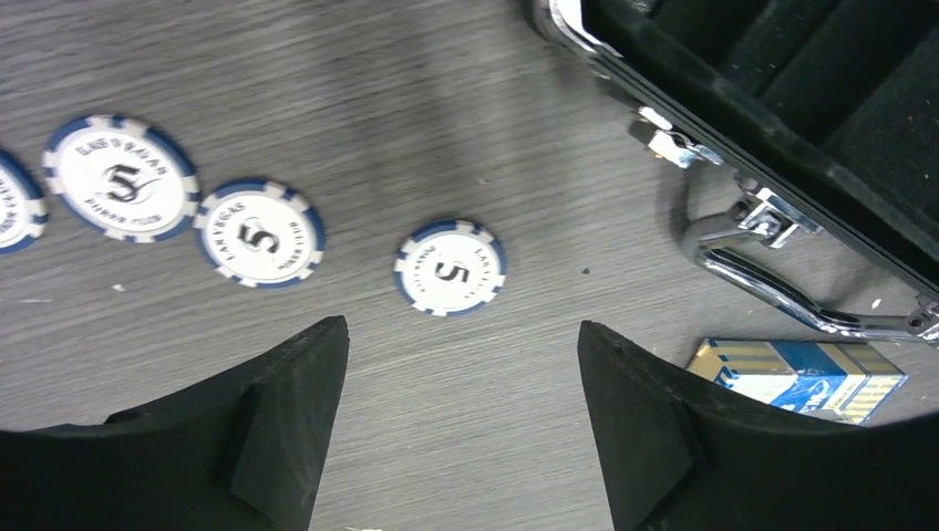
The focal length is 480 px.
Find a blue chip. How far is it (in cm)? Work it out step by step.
Position in the image: (451, 264)
Edge pixels: (394, 267), (506, 267)
Apparent size = 506 - 394 = 112 px
Actual size: about 4.0 cm
Depth = focal length * actual size / apparent size = 480 * 4.0 / 112 = 17.1 cm
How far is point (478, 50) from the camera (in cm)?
13.4
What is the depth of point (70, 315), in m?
0.166
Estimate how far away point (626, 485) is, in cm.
10.4
